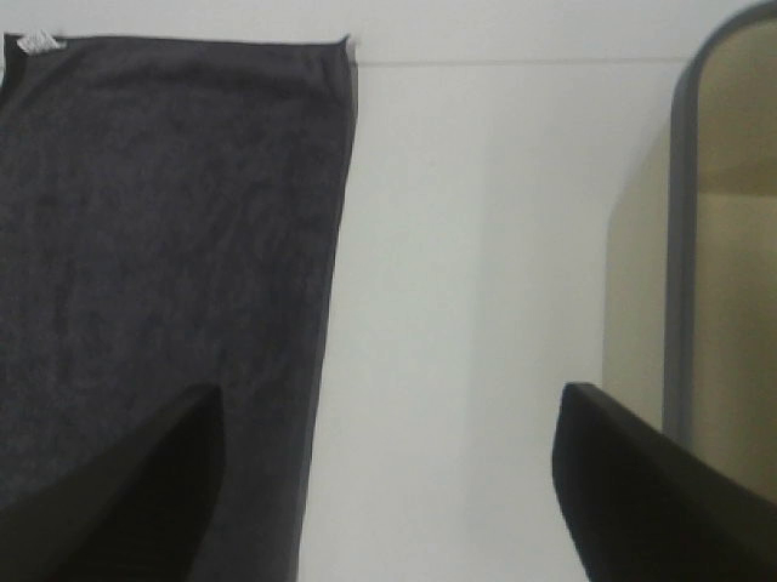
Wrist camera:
Q1. Left/right offset of the beige bin seen at (x=729, y=243) with respect to the end effector in mm?
A1. To line the gripper up with the beige bin seen at (x=729, y=243), it needs to move 247 millimetres to the right.

Q2. how much further does the gripper need to advance to be level with the beige bin seen at (x=729, y=243)
(in mm)
A2. Ignoring sideways offset, the beige bin seen at (x=729, y=243) is ahead of the fingertips along the tool axis by 306 millimetres.

